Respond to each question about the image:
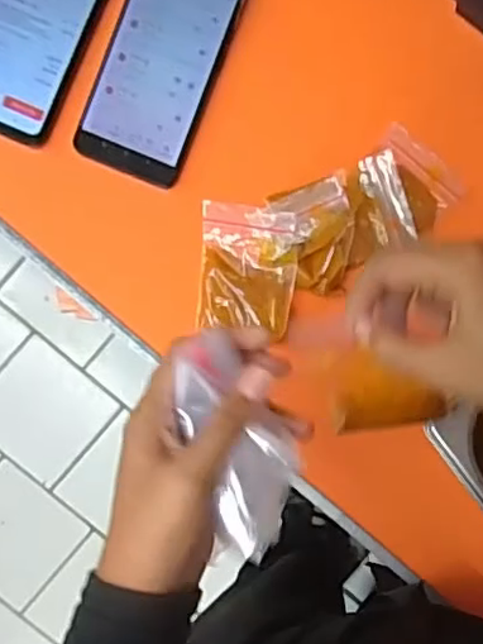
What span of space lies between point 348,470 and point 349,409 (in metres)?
0.137

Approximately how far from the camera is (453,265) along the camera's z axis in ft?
1.042

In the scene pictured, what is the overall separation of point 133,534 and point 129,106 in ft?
1.118

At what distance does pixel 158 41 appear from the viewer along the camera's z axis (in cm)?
58.2

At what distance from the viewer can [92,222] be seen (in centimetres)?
95.8

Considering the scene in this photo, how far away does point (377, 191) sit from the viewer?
1.797ft

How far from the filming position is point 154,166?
0.568 meters

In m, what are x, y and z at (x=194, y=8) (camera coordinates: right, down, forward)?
(-0.027, -0.216, 0.581)

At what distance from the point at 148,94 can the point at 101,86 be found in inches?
1.29

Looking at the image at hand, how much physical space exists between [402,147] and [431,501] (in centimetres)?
26.4

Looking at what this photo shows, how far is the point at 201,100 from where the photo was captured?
0.573m

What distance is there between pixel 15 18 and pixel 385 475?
0.414m

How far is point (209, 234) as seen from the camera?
0.554m

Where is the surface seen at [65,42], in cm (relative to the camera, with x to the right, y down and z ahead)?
(-11.6, -18.8, 58.7)

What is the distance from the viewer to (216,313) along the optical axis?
0.549 metres

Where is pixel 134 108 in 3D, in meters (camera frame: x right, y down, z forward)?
(-0.069, -0.145, 0.576)

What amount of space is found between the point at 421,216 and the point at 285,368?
22.5cm

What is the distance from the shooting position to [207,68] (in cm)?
57.7
